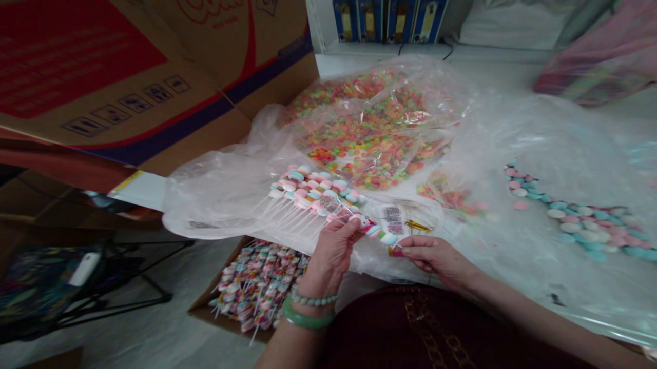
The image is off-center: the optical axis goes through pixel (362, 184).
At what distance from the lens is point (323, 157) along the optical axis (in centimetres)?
46.4

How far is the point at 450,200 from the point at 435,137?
22.3 centimetres

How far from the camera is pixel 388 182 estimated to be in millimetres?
404

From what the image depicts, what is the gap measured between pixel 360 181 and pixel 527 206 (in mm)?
377

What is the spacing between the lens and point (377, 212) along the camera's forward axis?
0.382 meters

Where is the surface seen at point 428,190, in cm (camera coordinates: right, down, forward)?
(15.1, 1.8, 37.8)

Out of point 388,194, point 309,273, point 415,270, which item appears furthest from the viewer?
point 388,194

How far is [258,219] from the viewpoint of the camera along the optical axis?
0.372 meters

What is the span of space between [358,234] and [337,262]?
0.084m

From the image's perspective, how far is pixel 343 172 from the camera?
0.435 metres

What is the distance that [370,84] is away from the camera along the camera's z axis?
1.473ft

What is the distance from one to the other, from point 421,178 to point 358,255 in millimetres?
288

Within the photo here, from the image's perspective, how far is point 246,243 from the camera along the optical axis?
582 mm

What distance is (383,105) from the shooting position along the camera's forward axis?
0.471 meters

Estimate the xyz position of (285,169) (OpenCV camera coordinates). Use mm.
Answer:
(-210, -54, 448)

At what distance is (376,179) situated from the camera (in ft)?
1.347

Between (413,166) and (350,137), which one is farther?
(350,137)

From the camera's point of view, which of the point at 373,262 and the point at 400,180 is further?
the point at 400,180

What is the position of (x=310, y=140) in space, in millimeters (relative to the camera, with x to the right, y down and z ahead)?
(-149, -169, 472)

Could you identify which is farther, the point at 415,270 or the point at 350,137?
the point at 350,137

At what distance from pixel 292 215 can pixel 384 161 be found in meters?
0.290

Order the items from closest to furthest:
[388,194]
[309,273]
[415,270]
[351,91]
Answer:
[309,273], [415,270], [388,194], [351,91]

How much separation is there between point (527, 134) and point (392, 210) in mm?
291
